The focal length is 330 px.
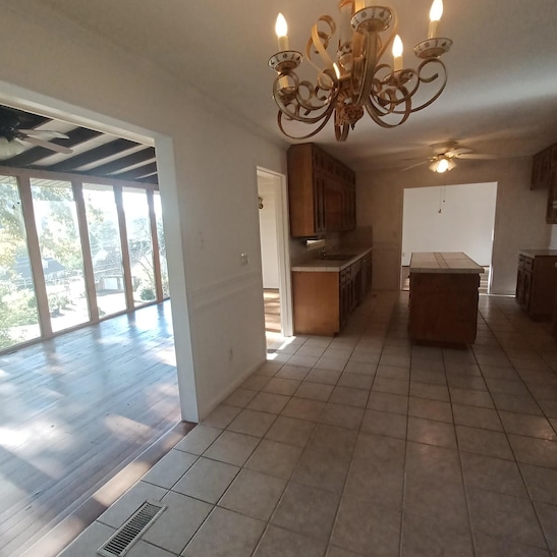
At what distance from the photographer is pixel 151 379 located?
3.27 meters

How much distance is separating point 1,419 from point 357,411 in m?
2.87

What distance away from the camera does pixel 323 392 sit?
2.85 meters

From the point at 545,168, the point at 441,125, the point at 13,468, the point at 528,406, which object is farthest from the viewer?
the point at 545,168

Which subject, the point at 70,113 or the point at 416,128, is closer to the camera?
the point at 70,113

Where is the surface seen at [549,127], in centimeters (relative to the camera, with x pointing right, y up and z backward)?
(307, 170, -383)

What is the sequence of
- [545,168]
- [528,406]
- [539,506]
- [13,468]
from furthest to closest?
[545,168]
[528,406]
[13,468]
[539,506]

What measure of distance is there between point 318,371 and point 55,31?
120 inches

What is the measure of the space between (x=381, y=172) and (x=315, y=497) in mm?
5995

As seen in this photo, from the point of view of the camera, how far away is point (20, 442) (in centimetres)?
233

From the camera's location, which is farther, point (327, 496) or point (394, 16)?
point (327, 496)

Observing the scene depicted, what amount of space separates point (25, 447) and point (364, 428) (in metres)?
2.39

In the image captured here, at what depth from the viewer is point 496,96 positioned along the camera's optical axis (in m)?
2.83

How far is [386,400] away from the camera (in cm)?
268

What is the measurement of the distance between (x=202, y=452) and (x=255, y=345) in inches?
53.7

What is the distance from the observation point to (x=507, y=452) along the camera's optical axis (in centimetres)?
203

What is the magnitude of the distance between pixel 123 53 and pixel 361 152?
3.57 meters

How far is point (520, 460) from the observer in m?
1.96

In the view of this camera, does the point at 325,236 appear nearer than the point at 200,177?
No

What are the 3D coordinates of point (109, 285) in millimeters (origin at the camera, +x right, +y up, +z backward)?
(-3040, -136, -5912)

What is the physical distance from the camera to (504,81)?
2.55 m

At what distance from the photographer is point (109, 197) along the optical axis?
5867 millimetres

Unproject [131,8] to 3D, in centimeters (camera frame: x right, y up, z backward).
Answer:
(-68, 125, -156)
